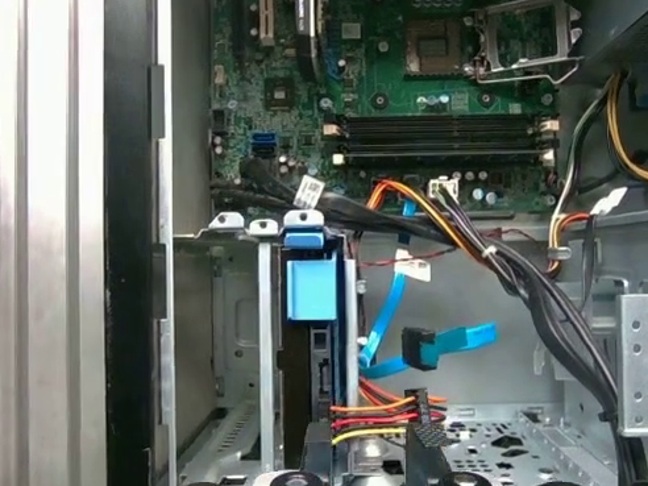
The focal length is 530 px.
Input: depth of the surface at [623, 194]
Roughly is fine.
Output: 0.28 m
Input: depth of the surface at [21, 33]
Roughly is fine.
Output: 0.41 m
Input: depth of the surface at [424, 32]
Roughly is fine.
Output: 0.37 m
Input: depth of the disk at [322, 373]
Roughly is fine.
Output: 0.23 m
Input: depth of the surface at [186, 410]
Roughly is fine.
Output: 0.30 m
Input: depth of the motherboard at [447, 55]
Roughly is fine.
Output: 0.37 m
